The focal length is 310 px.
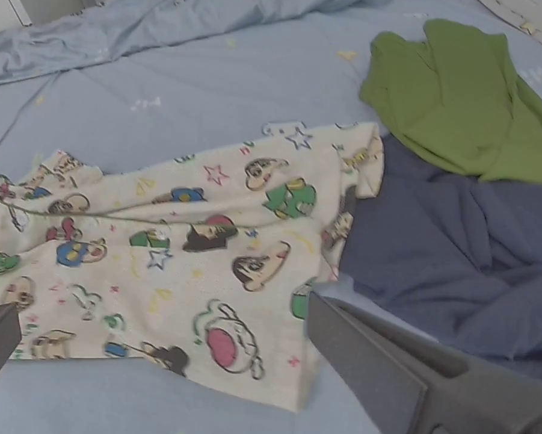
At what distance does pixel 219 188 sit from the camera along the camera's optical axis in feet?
1.04

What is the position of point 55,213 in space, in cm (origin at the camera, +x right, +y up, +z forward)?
(-23.0, -0.5, 28.6)

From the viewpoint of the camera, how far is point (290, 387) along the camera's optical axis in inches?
8.82

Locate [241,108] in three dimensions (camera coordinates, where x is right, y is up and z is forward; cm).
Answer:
(-3.6, 14.6, 41.4)

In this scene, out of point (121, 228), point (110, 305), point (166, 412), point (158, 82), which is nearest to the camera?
point (166, 412)

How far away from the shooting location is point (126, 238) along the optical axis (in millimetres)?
290

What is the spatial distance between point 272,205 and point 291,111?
0.542 ft

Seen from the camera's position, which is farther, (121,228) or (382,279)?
(121,228)

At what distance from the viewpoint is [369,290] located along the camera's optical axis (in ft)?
0.83

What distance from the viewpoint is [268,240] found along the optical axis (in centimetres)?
27.3

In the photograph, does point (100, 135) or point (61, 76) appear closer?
point (100, 135)

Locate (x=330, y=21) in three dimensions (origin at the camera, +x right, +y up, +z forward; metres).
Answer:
(0.137, 0.360, 0.547)

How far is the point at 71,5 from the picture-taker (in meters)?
1.14

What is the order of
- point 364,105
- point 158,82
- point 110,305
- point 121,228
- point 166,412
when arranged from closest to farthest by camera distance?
point 166,412 < point 110,305 < point 121,228 < point 364,105 < point 158,82

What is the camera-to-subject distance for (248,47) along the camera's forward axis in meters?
0.52

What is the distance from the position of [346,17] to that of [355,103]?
0.28 metres

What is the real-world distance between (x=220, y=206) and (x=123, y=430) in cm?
20.8

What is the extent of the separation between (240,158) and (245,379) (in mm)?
208

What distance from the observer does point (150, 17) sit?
56.5cm

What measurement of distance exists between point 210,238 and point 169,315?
80 millimetres

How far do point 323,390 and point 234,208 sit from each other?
16.9 centimetres

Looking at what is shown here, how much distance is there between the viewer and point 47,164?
36.9 cm

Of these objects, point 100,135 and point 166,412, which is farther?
point 100,135
